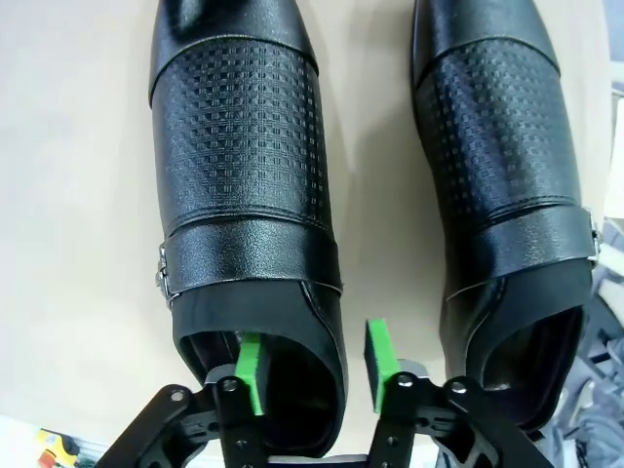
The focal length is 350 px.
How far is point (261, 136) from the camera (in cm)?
12.7
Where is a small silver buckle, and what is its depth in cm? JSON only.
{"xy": [161, 275], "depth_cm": 13.6}
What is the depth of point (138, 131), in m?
0.184
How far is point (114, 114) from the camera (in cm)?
17.9
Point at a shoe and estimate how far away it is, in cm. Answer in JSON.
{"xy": [250, 251], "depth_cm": 12.1}
